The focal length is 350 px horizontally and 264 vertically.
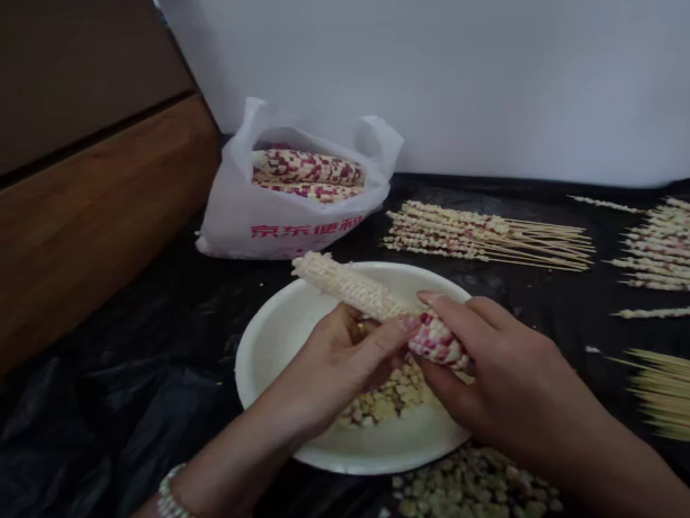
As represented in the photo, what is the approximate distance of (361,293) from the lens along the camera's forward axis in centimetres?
26.3

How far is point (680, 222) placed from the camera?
1.381 feet

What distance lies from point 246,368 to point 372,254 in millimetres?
229

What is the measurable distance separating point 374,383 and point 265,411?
0.228ft

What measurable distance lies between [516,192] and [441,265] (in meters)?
0.23

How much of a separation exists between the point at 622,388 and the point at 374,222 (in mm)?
346

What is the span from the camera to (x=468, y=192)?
0.54 meters

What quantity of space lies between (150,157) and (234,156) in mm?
209

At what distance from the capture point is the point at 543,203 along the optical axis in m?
0.51

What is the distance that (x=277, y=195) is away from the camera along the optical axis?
1.107 ft

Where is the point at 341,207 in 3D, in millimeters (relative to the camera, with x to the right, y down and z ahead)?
(-4, -73, 368)

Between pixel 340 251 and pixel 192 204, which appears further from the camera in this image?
pixel 192 204

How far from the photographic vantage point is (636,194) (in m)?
0.50

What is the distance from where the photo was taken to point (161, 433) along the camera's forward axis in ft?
1.10

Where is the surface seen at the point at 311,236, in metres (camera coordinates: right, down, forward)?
(-0.038, -0.035, 0.405)

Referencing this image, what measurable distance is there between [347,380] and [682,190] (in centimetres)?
62.0

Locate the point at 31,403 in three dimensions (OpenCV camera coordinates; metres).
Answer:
(-0.249, 0.149, 0.327)

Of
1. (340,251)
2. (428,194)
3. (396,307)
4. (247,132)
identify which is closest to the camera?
(396,307)

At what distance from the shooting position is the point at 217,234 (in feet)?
1.35

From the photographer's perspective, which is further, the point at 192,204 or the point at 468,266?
the point at 192,204

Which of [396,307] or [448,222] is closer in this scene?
[396,307]

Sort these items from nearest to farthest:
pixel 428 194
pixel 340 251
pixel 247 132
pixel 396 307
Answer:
pixel 396 307, pixel 247 132, pixel 340 251, pixel 428 194

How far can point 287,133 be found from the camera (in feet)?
1.59
